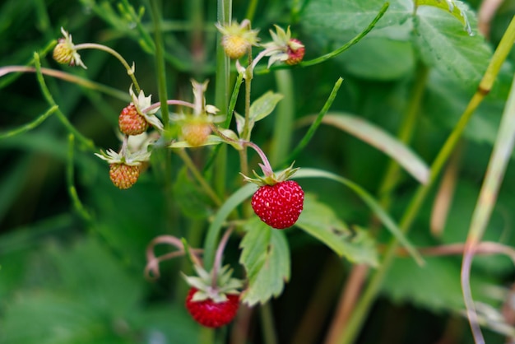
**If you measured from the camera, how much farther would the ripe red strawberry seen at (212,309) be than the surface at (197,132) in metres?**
0.048

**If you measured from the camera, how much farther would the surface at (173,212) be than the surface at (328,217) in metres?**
0.065

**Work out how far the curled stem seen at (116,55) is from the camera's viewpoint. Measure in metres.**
0.199

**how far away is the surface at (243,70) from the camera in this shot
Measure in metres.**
0.194

